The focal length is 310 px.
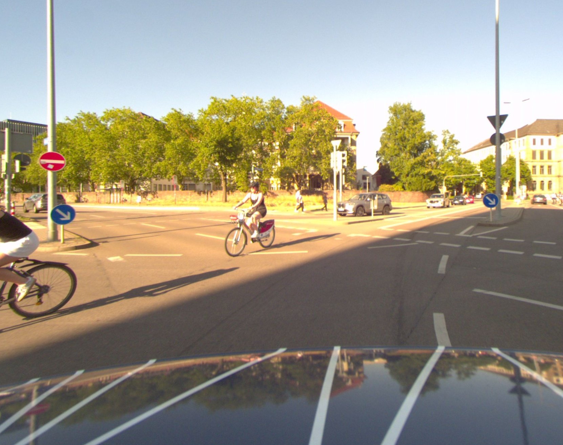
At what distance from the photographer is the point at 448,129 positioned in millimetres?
57829

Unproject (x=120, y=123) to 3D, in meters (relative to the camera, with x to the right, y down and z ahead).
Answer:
(-30.09, -19.22, 64.31)

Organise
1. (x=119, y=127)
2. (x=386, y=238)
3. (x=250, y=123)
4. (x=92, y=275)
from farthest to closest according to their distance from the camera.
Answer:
(x=119, y=127) → (x=250, y=123) → (x=386, y=238) → (x=92, y=275)

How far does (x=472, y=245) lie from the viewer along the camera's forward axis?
7.98 metres

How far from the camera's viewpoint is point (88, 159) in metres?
60.2

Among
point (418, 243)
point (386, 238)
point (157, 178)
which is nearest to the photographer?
point (418, 243)

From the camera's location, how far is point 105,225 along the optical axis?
58.1 feet

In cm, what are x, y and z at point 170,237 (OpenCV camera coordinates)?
(-385, 50, 1224)

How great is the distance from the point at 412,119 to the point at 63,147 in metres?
72.1

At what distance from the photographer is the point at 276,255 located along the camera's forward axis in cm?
786

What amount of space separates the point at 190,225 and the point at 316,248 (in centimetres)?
943

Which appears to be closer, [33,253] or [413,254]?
[33,253]

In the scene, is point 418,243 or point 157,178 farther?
point 157,178

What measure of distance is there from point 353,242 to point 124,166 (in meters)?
73.5

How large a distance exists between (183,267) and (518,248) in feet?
27.6

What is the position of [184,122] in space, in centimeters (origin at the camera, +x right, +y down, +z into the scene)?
(-1592, -1713, 5481)

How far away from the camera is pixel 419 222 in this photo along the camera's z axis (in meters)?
15.3

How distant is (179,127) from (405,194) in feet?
142

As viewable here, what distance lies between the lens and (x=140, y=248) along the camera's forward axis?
10.3m

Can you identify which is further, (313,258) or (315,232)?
(315,232)

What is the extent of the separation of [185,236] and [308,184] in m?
54.2

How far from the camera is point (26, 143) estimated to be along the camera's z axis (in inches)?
668

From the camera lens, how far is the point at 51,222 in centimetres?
2023
